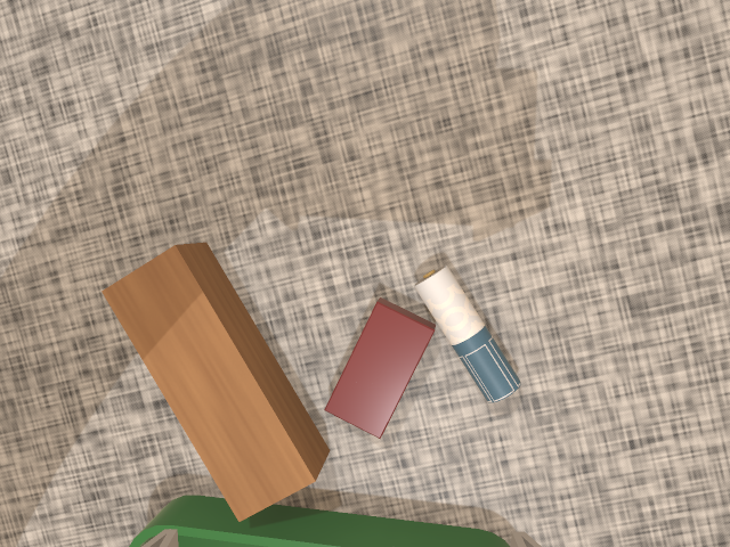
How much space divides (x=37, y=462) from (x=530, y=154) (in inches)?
11.92

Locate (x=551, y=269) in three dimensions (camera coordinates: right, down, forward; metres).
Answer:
(0.088, -0.002, 0.279)

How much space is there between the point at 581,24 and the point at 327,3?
0.384ft

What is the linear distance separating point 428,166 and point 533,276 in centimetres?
7.2

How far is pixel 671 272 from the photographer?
0.896 ft

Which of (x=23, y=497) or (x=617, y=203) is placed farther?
(x=23, y=497)

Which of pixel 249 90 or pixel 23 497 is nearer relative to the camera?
pixel 249 90

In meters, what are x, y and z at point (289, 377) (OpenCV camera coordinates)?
(-0.038, 0.053, 0.300)

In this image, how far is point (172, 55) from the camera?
0.961 ft

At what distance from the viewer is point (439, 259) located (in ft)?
0.936

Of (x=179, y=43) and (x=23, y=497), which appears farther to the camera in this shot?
(x=23, y=497)

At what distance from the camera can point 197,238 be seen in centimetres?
29.9

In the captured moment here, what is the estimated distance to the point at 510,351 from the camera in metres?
0.285

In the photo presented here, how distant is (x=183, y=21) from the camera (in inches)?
11.45

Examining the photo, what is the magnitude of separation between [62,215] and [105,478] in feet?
0.461

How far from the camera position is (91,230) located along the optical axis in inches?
12.05

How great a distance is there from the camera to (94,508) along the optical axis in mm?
320

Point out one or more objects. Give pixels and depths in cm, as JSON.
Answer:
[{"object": "block", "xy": [380, 367], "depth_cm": 27.6}, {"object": "battery", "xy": [468, 334], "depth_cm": 26.9}]
